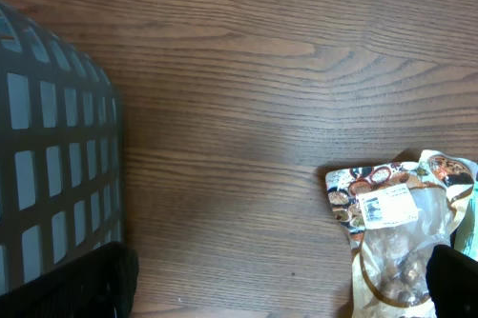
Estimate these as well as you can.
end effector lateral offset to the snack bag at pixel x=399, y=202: Right 11 cm
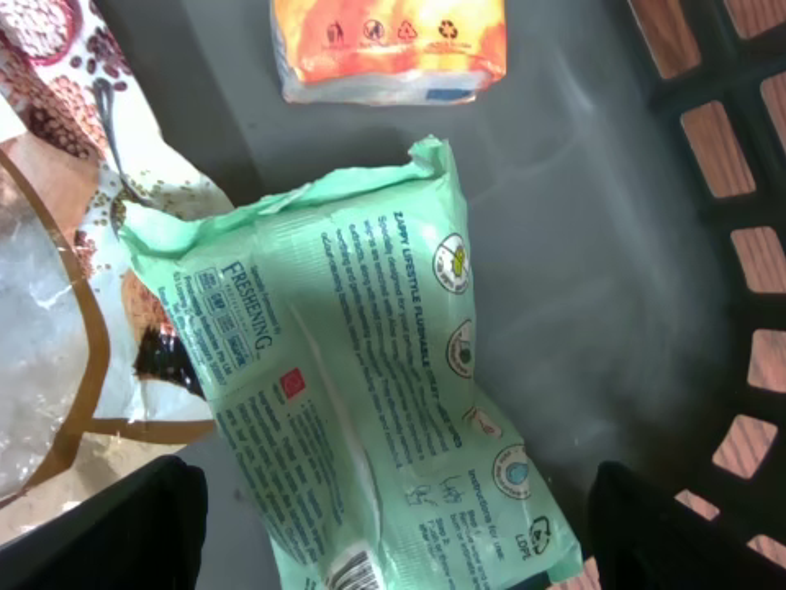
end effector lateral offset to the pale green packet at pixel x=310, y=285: Left 2 cm
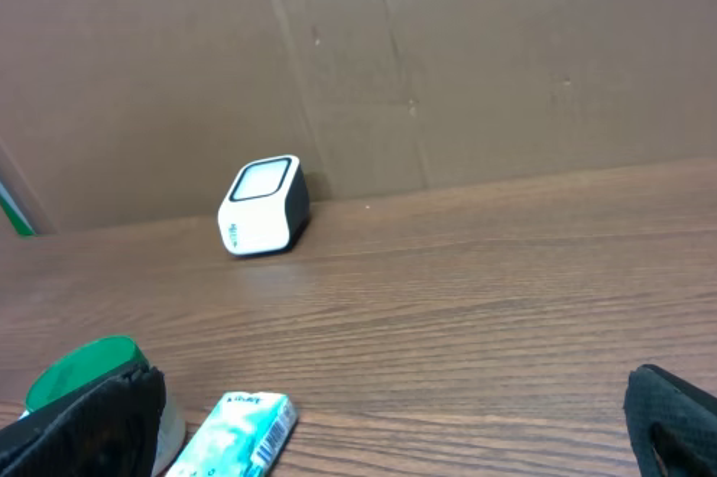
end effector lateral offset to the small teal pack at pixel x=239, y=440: Left 10 cm
